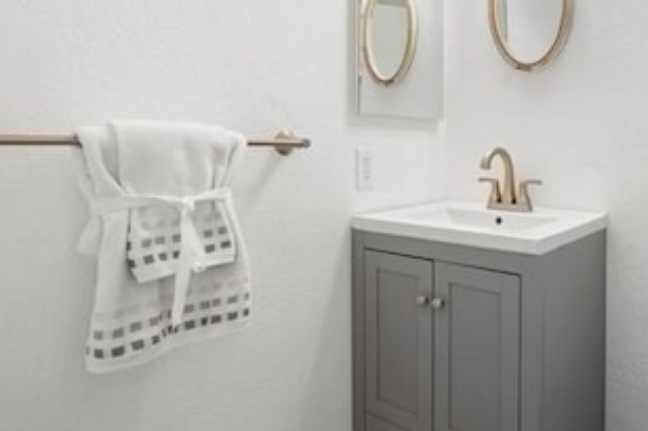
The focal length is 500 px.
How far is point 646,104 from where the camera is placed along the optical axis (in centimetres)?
123

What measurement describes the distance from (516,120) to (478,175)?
0.81ft

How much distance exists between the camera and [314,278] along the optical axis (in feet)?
4.81

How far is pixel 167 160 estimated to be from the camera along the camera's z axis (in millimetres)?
1047

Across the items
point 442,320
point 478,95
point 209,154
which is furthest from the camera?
point 478,95

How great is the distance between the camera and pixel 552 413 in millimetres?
1199

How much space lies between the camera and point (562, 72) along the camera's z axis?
4.65 feet

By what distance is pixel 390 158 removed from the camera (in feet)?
5.36

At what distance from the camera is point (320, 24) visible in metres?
1.40

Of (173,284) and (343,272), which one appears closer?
(173,284)

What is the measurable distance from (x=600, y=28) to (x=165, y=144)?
122 centimetres

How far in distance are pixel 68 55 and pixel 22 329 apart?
1.62 feet

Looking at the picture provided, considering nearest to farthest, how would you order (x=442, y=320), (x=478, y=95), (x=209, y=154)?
(x=209, y=154) → (x=442, y=320) → (x=478, y=95)

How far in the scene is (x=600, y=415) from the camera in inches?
56.4

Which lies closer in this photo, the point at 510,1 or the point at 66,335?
the point at 66,335

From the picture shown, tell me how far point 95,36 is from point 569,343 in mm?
1271

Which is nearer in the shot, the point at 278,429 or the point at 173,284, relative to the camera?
the point at 173,284

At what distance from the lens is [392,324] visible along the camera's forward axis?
147 centimetres

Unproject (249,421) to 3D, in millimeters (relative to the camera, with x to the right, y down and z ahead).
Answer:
(-148, 482, 1395)

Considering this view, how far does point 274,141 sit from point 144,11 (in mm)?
383

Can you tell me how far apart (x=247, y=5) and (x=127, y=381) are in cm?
86

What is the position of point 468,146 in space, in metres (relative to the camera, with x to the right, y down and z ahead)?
(0.53, -0.25, 1.73)

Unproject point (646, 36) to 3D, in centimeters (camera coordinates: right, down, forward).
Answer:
(92, -51, 121)
